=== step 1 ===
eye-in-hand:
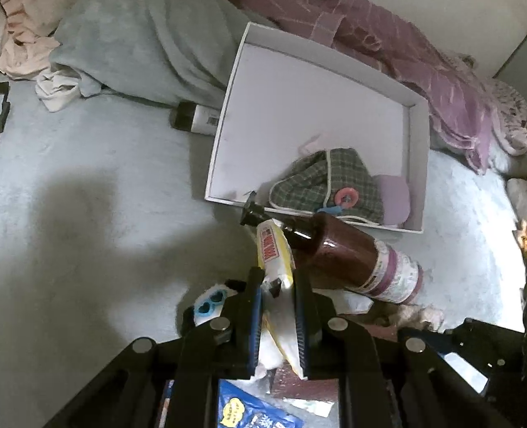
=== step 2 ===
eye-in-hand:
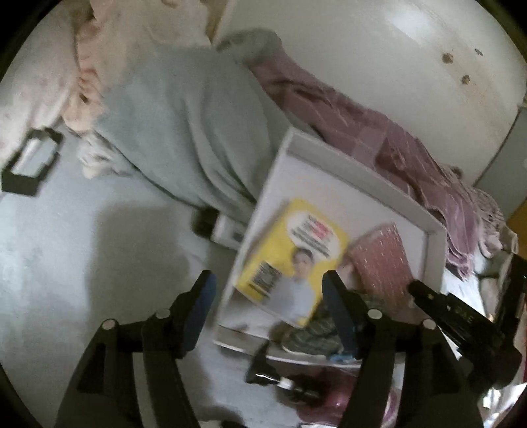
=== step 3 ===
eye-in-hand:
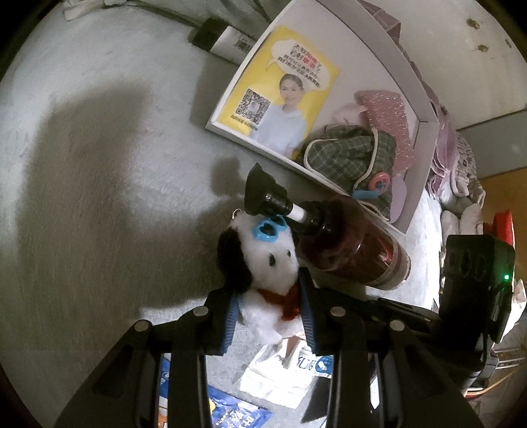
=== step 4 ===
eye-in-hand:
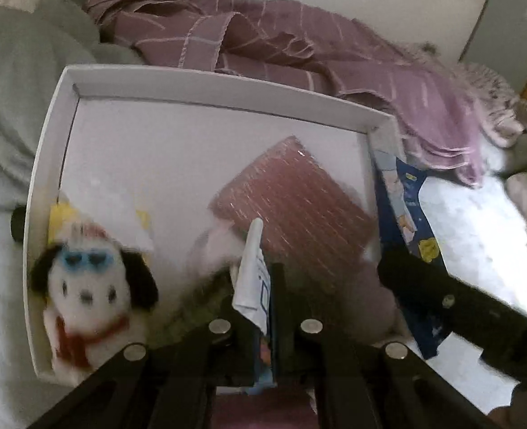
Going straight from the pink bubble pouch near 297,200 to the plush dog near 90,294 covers 141mm.
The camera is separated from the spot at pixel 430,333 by 105mm.
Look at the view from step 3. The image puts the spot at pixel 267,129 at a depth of 131mm.
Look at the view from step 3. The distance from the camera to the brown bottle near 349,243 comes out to 116mm.
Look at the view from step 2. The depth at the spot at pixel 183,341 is 62mm.
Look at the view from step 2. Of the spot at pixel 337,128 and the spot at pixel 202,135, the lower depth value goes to the spot at pixel 202,135.
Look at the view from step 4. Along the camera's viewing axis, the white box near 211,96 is 187mm out.
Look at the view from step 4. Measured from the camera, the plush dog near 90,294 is 107mm away.
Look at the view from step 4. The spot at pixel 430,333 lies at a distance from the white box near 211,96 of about 203mm.
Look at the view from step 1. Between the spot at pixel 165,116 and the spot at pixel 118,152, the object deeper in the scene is the spot at pixel 165,116.
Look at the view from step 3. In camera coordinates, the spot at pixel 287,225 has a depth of 110mm.
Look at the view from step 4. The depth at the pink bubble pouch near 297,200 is 189mm.
